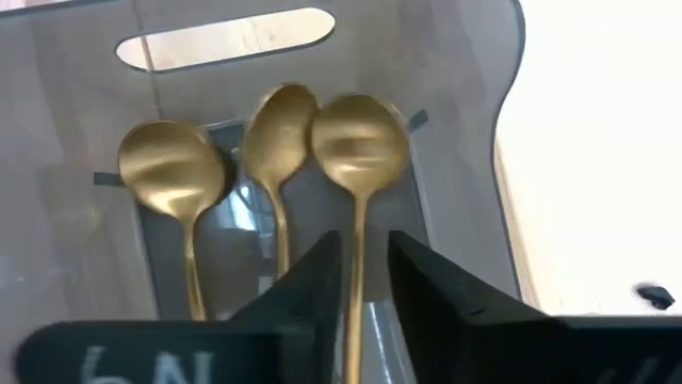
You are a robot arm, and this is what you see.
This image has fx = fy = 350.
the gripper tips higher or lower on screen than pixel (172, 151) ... lower
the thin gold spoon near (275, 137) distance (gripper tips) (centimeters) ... 5.8
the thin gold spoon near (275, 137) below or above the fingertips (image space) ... above
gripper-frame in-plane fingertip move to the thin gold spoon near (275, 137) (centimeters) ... left 3.5, then up 2.7
